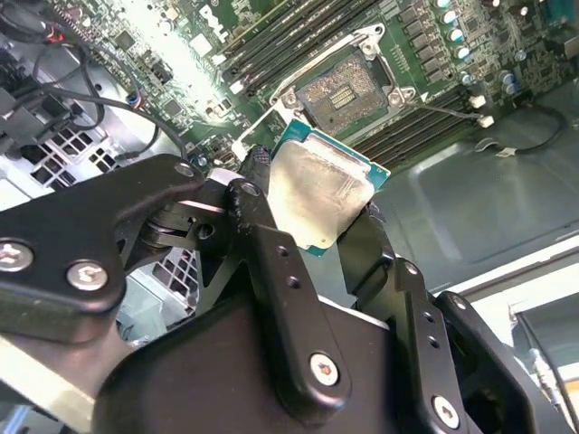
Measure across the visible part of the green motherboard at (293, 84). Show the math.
Real size ≈ 33.6 cm
Edge pixels: (140, 84), (559, 84)
Size in the image = 559 - 140 = 419 px
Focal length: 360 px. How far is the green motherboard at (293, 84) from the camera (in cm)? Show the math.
Depth = focal length * real size / size in the image = 360 * 33.6 / 419 = 28.9 cm
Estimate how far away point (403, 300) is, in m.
0.098
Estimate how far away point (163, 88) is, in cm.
29.1
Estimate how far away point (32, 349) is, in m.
0.054
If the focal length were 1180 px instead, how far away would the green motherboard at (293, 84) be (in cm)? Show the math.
Depth = focal length * real size / size in the image = 1180 * 33.6 / 419 = 94.6 cm
